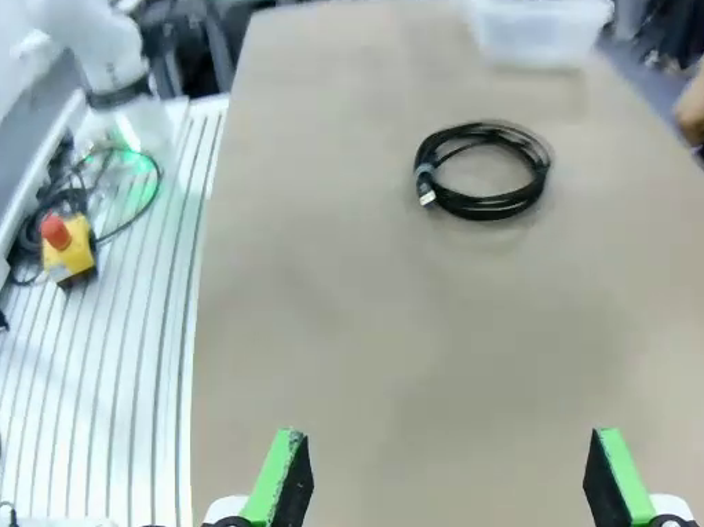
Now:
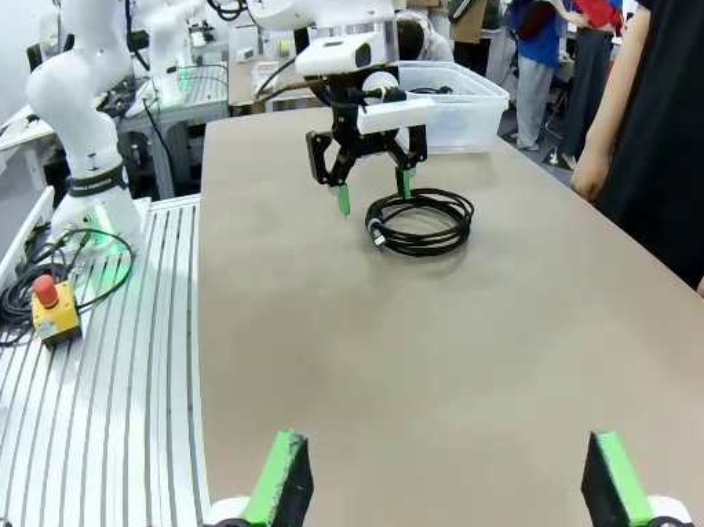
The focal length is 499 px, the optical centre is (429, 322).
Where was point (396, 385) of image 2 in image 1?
[419, 425]
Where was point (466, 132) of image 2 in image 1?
[556, 46]
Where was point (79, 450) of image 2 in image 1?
[87, 418]
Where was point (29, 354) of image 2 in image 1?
[44, 297]
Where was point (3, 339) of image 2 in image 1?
[21, 277]
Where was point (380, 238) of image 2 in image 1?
[430, 195]
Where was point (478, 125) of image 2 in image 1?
[571, 39]
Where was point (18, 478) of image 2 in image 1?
[28, 445]
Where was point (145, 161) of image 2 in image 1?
[206, 41]
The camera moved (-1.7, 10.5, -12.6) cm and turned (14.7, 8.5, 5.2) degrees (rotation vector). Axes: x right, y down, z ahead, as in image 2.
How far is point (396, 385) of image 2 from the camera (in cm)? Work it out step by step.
Match in image 1: (419, 425)
Lens distortion: small
With the camera's turn undone = (419, 425) rotated by (-14.7, -8.5, -5.2) degrees = (356, 576)
Shift in y = 576 - 385 = 191 px
Pixels from centre = 576 - 322 = 254 px
Depth = (focal length × move down - pixels from centre × move ahead) / shift = (499 × 10.5 - 254 × (-12.6)) / 191 = (5239.5 - (-3200.4)) / 191 = 8439.9 / 191 = 44.2 cm
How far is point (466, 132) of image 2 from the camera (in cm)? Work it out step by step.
Match in image 1: (556, 46)
Lens distortion: too large to triangulate
Depth ≈ 86.1 cm
